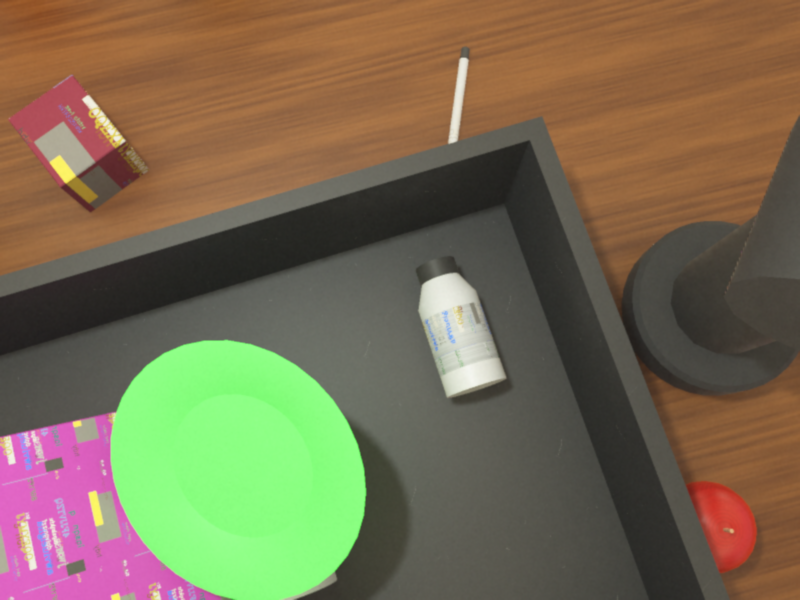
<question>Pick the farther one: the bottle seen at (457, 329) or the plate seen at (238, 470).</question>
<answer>bottle</answer>
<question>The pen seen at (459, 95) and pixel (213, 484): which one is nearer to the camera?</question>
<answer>pixel (213, 484)</answer>
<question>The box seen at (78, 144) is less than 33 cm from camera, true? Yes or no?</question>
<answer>No.</answer>
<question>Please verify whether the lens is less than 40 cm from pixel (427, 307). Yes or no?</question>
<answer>No.</answer>
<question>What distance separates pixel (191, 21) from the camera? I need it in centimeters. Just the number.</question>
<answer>62.6</answer>
